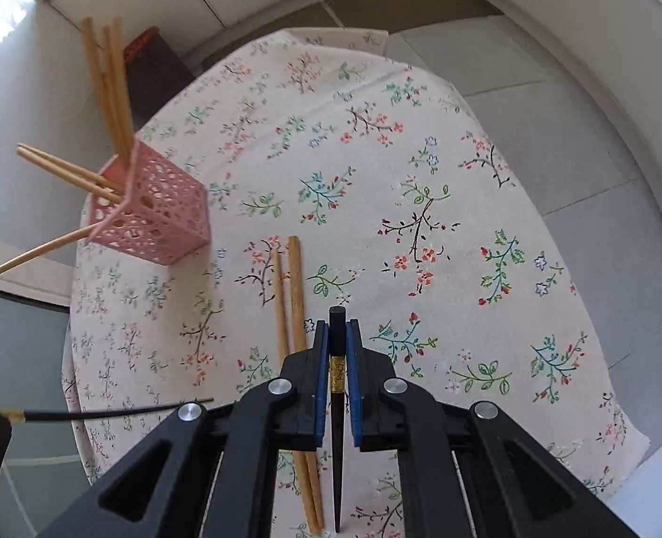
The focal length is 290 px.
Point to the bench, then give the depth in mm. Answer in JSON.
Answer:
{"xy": [437, 184], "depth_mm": 200}

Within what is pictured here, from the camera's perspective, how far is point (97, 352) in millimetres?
292

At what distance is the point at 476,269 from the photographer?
179mm

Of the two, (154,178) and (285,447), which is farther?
(154,178)

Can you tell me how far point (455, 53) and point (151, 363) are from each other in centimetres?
83.4

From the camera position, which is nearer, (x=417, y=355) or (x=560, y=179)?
(x=417, y=355)

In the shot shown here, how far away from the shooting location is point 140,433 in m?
0.241

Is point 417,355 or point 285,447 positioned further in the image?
point 417,355

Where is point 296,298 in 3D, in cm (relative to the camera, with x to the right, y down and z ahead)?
(-2.5, 2.2, 21.0)

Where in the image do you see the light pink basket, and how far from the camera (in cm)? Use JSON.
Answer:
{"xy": [154, 212], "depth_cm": 19.1}

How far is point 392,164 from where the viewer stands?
215 millimetres

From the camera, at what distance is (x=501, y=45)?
0.479m

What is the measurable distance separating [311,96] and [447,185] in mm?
169

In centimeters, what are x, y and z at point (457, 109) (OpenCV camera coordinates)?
(10.9, -13.8, 20.8)

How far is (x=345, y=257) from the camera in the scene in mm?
211

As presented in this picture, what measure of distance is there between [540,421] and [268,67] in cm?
43.8

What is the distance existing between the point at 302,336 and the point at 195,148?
250mm

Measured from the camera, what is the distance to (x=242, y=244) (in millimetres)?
243

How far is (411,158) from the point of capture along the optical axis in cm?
21.1
